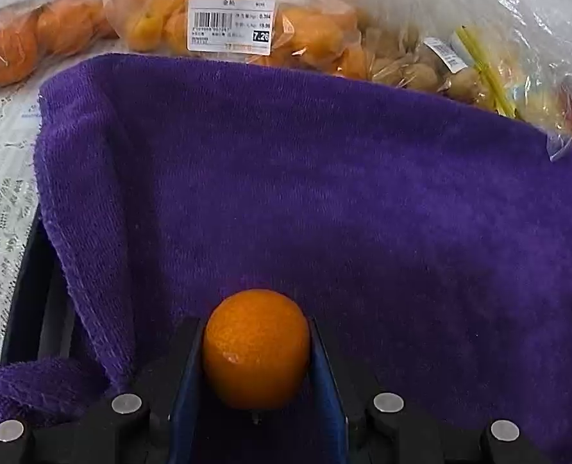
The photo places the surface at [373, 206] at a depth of 0.19 m.
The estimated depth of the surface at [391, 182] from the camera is 0.20 m.
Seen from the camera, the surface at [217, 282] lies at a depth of 0.14 m.
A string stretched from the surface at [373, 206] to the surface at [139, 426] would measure 0.15 m.
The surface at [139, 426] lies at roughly 0.07 m from the camera.
